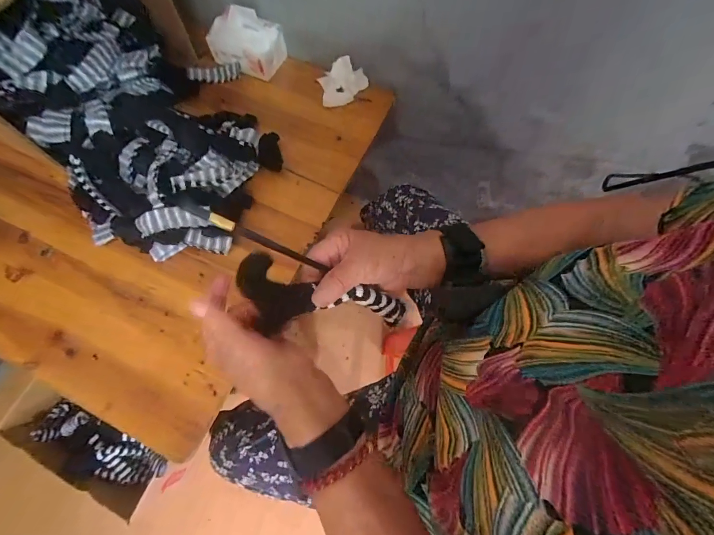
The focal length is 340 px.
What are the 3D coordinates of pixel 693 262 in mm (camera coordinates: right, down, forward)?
(214, -3, 214)

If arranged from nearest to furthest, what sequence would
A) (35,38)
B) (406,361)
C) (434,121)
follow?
(406,361) → (35,38) → (434,121)

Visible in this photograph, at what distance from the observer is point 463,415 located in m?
0.28

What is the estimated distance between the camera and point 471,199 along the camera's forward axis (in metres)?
0.88

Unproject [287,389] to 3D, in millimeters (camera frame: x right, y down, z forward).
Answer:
(-58, 102, 281)

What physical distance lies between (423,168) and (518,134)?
23.2cm

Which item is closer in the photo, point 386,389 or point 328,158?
point 386,389

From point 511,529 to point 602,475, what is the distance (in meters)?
0.07

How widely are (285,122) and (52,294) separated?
0.50 metres

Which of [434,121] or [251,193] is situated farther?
[434,121]

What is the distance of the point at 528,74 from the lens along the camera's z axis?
57.8 centimetres

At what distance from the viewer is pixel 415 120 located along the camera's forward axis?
2.392 ft

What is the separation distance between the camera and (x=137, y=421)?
0.47 m

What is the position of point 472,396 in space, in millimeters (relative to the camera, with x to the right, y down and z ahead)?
(97, 109, 283)

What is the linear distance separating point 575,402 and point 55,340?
680 millimetres

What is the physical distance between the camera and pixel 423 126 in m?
0.74

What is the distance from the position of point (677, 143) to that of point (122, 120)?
0.93m

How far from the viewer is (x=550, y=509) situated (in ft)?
0.60

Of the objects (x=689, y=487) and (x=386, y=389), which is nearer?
(x=689, y=487)

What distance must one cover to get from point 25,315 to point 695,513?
2.528ft

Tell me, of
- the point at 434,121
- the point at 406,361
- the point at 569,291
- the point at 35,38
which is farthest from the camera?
the point at 434,121

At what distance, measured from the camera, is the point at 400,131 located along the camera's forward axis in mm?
768

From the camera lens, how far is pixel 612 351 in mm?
208
